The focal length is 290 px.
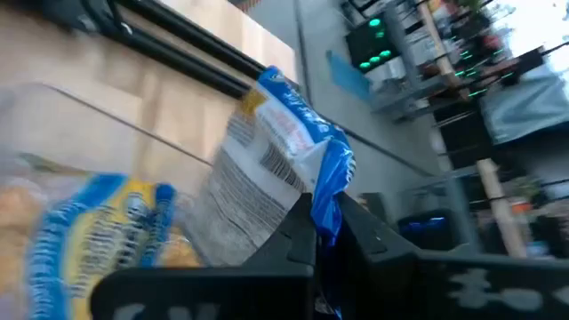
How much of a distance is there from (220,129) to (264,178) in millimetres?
257

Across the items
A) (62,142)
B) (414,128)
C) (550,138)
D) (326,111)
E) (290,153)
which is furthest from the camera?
(414,128)

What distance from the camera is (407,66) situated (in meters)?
3.289

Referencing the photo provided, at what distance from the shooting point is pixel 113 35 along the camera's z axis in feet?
0.978

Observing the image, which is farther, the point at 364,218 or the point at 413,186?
the point at 413,186

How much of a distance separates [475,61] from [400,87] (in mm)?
811

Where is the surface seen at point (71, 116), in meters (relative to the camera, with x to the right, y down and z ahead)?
(-0.187, -0.039, 0.250)

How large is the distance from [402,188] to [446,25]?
6.305 feet

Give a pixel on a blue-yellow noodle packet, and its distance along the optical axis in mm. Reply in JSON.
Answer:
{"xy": [268, 151], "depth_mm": 127}

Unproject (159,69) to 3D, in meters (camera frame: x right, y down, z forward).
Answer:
(-0.145, -0.106, 0.332)

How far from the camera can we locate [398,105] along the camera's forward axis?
3.575 metres

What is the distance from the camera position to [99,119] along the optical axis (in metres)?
0.266

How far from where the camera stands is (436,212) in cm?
270.2

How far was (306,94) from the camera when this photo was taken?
2525mm

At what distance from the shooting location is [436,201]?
3.164 meters

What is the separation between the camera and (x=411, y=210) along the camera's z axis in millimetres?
3304

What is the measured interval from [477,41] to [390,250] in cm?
387.8

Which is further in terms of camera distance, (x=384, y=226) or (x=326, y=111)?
(x=326, y=111)
